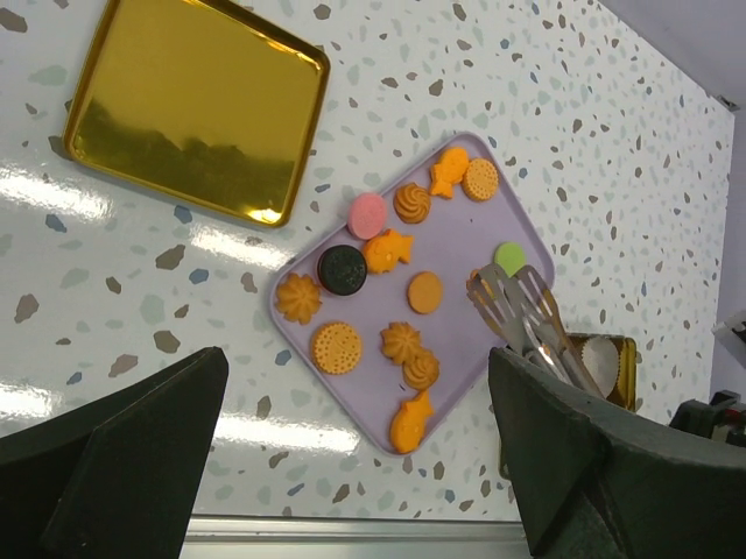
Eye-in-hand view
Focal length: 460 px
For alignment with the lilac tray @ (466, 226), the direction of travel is right.
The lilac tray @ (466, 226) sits twenty inches from the camera.
